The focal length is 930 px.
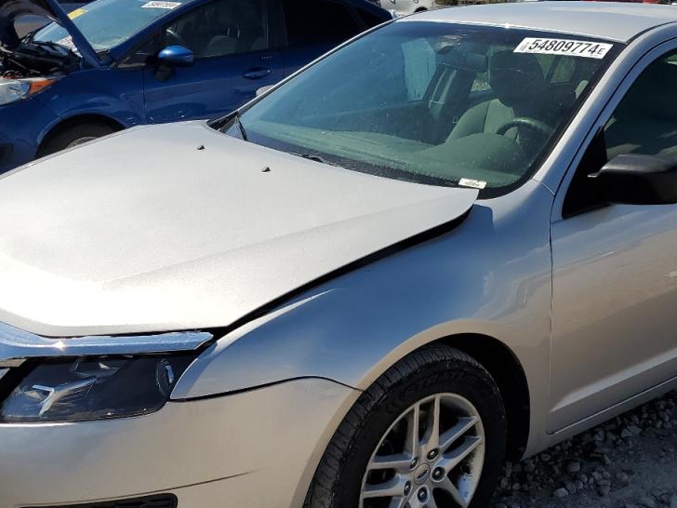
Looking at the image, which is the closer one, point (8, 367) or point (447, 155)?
point (8, 367)

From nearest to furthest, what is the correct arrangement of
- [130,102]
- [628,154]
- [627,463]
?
1. [628,154]
2. [627,463]
3. [130,102]

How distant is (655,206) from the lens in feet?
10.3

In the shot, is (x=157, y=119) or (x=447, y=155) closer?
(x=447, y=155)

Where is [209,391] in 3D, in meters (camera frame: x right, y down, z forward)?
(-0.31, 0.33, 2.26)

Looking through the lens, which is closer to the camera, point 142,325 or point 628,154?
point 142,325

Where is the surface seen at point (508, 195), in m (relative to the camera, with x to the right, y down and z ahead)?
(0.54, -0.18, 2.91)

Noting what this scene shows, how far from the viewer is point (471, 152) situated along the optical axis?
3.16m

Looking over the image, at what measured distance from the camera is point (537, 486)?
3392 mm

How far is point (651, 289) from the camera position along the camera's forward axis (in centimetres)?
319

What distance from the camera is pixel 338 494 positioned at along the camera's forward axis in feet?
8.12

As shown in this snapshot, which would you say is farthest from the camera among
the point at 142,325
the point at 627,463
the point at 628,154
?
the point at 627,463

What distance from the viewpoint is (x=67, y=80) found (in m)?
6.32

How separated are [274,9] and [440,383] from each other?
509 centimetres

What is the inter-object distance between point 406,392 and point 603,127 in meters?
1.21

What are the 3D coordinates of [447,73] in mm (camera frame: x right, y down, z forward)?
(424, -697, 3598)

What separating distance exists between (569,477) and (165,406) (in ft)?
6.00

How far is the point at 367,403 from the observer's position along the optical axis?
2461 millimetres

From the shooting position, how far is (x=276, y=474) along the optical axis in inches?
93.2

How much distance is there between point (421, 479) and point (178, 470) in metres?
0.78

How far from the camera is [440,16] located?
4.04m

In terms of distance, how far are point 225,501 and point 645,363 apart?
1.72 metres

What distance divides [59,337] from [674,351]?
223cm
